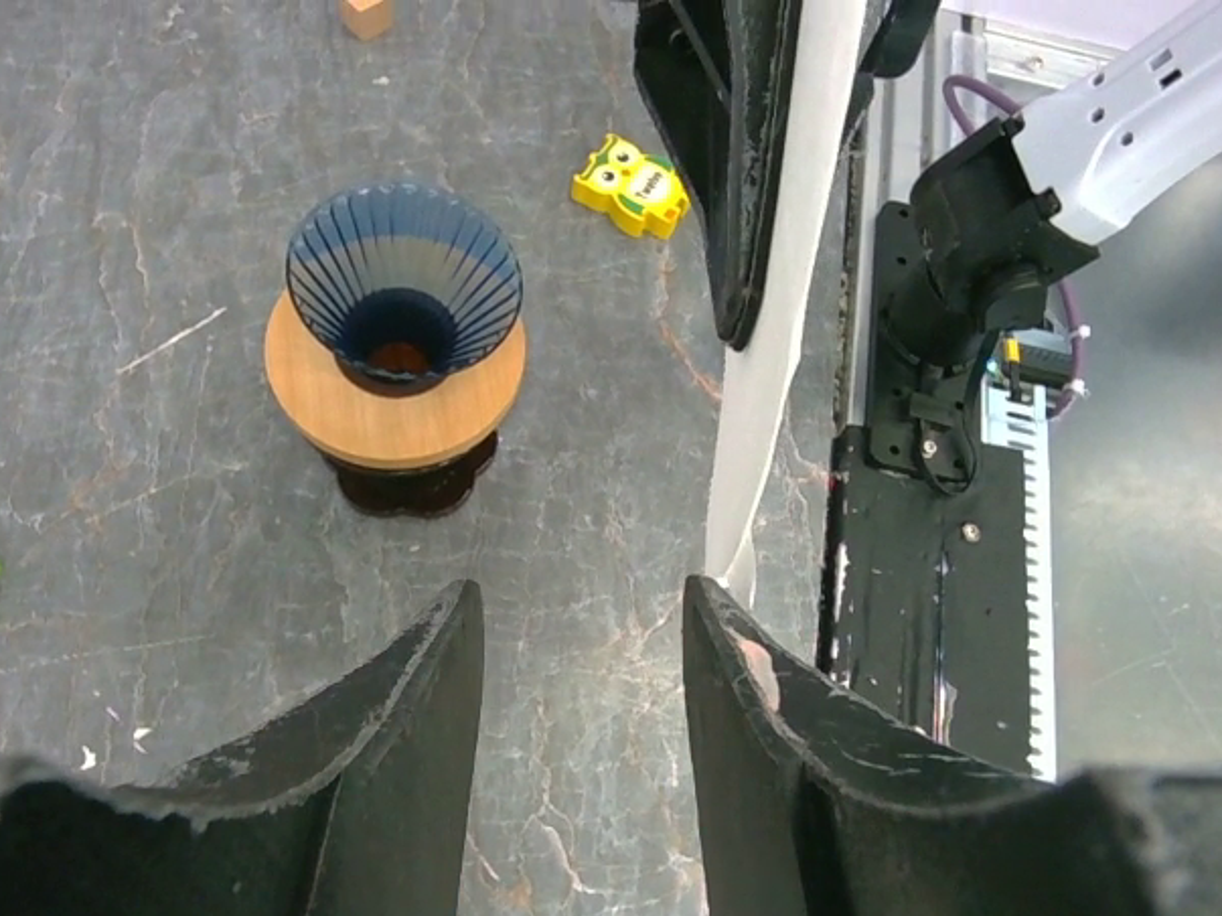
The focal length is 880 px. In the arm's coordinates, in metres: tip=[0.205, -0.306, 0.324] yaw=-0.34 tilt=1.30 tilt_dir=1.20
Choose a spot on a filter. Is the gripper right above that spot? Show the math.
Filter: at (402, 262)
Spot straight below the gripper: (535, 778)
Offset right in the image ≈ -0.068 m
Offset up in the image ≈ 0.213 m
Image right, in the arm's axes = (cos(yaw), sin(yaw)) = (cos(-0.34), sin(-0.34)) = (0.943, -0.333)
Image up, in the arm's axes = (-sin(yaw), cos(yaw)) = (0.333, 0.943)
Move = offset right × image right + offset up × image up = -0.068 × (0.943, -0.333) + 0.213 × (0.333, 0.943) = (0.007, 0.224) m
Target = tip + move = (0.205, -0.306) + (0.007, 0.224) = (0.212, -0.082) m
Distance to move = √(0.007² + 0.224²) = 0.224 m
Lined up (within 0.02 m)? 0.224 ≥ 0.02, so no
